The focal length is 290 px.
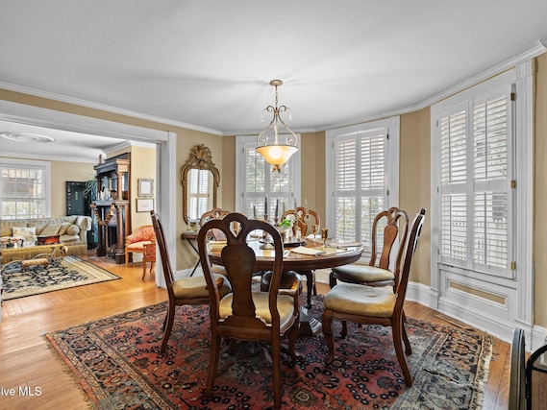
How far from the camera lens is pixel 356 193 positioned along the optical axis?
4359 millimetres

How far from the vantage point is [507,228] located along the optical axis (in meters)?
2.73

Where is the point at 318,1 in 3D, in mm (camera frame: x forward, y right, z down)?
(1768, 267, -1215)

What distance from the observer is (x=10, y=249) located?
4.99 metres

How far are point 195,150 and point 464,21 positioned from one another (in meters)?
3.71

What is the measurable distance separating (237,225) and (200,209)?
1.06m

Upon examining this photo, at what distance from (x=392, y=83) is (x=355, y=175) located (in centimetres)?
155

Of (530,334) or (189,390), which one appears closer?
(189,390)

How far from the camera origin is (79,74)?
270cm

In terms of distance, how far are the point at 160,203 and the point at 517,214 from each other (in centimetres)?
429

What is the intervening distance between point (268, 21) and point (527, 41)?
2.01m

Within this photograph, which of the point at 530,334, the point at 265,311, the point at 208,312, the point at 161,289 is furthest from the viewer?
the point at 161,289

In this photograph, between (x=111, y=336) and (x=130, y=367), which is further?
(x=111, y=336)

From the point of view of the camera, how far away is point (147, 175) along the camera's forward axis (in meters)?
6.21

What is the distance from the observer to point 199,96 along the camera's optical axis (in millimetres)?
3357

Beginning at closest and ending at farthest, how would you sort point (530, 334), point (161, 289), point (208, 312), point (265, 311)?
point (265, 311) < point (530, 334) < point (208, 312) < point (161, 289)

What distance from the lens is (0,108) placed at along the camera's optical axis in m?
2.86

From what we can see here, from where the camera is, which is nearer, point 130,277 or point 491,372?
point 491,372

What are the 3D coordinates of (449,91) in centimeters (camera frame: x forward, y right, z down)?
(325, 189, -122)

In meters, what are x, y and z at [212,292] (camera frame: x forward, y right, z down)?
(1.84, -0.38, 0.55)

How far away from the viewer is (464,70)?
111 inches

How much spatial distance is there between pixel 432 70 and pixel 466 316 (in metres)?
2.46

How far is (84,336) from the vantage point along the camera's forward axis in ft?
8.55
